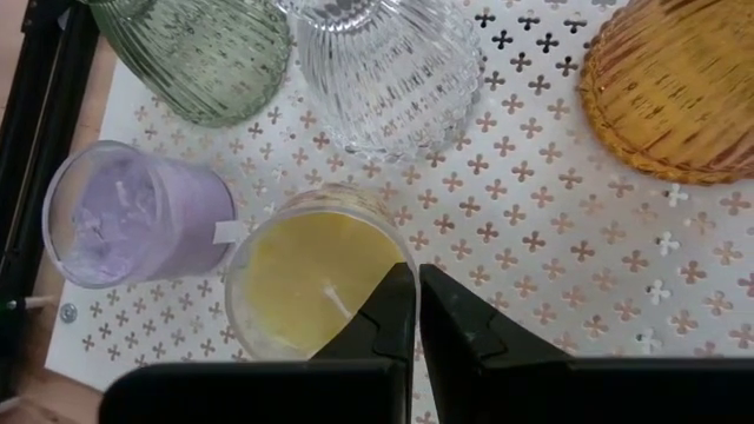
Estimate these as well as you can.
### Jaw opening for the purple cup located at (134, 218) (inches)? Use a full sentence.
The breadth of the purple cup located at (134, 218) is about 1.9 in.

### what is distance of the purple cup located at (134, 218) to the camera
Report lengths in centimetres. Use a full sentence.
The distance from the camera to the purple cup located at (134, 218) is 13.9 cm.

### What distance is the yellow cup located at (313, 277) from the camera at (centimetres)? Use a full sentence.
Measured from the camera, the yellow cup located at (313, 277) is 11.4 cm away.

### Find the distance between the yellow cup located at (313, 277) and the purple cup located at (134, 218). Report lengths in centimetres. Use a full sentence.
distance from the yellow cup located at (313, 277) to the purple cup located at (134, 218) is roughly 7.7 cm

